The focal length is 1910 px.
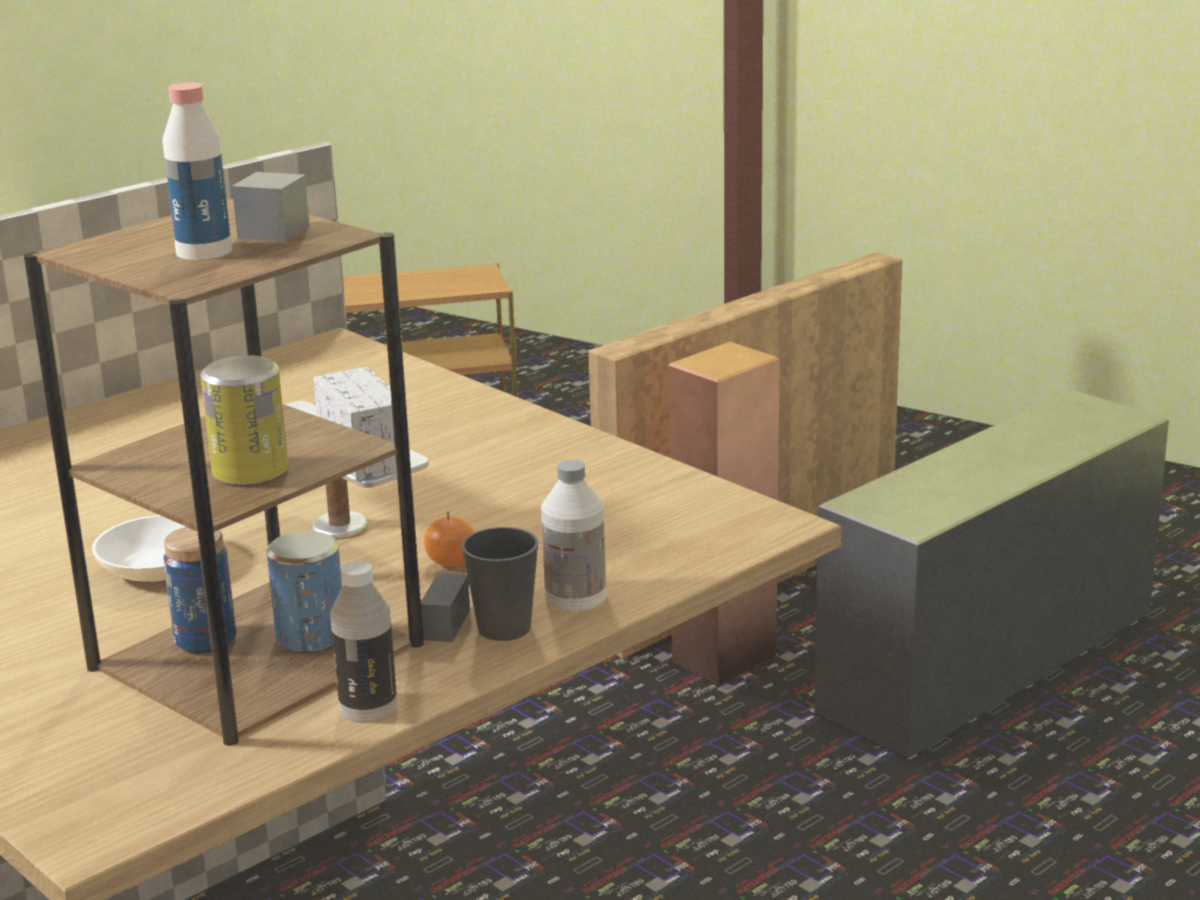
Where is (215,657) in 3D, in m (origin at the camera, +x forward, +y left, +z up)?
(1.798, 0.363, -0.196)

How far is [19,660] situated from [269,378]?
17.93 inches

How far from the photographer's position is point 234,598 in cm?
210.4

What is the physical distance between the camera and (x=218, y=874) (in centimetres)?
307.6

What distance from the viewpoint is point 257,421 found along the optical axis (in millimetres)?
1813

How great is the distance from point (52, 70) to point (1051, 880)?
4.496 meters

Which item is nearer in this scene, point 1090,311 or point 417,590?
point 417,590

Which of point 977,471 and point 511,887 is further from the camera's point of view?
point 977,471

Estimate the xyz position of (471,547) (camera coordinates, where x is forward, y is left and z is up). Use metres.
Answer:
(2.018, 0.136, -0.103)

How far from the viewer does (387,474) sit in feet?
7.003

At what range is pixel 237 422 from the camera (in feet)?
5.934

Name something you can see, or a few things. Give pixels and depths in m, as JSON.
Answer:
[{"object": "block", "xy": [270, 206], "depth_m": 1.810}]

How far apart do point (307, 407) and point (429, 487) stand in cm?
18.2

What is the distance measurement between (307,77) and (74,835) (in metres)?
4.184

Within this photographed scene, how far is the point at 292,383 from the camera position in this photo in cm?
272.2

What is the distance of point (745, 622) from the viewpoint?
3.607 m

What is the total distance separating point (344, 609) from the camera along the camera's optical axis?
182.9 cm

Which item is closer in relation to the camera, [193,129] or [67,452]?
[193,129]
